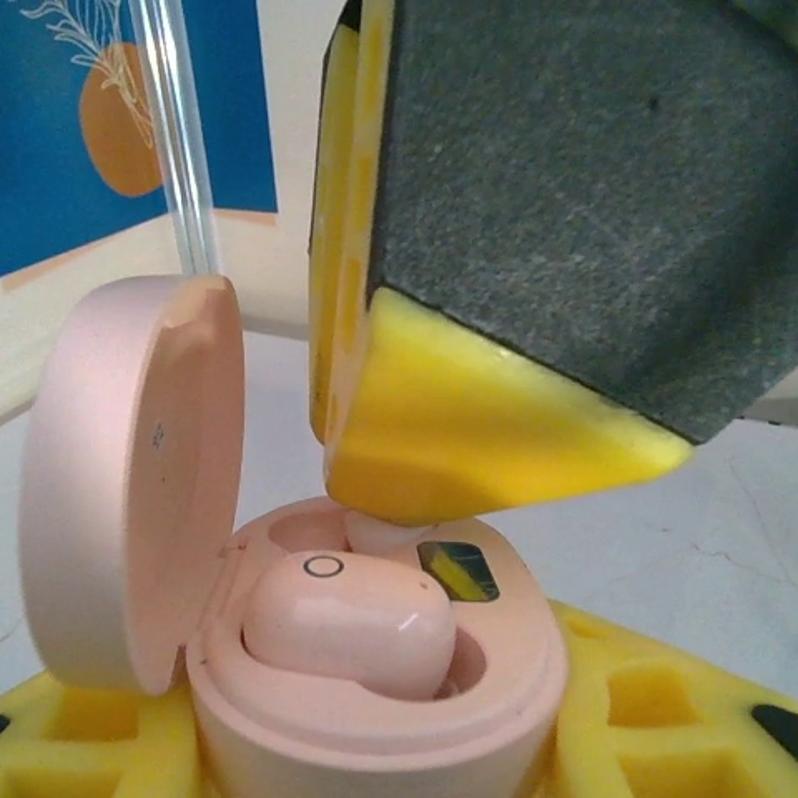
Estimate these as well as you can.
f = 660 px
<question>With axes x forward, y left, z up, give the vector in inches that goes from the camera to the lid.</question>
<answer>(1.9, 0.7, -0.2)</answer>
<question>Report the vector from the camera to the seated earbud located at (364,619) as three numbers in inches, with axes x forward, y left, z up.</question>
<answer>(2.4, 0.0, -0.8)</answer>
